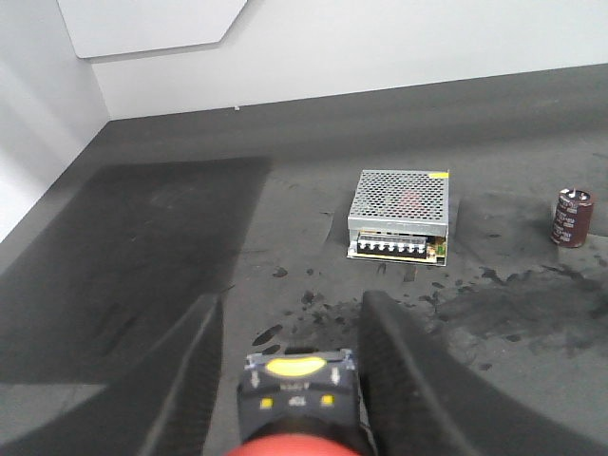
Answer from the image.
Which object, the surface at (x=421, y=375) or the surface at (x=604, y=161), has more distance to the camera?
The surface at (x=604, y=161).

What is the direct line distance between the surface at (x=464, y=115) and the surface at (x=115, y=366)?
24.9 inches.

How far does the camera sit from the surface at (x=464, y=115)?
30.2 inches.

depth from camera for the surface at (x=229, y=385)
14.6 inches.

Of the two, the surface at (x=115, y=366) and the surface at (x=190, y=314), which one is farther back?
The surface at (x=115, y=366).

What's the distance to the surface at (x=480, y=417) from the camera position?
2.7 inches.

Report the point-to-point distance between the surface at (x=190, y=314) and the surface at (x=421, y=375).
2.0 inches.

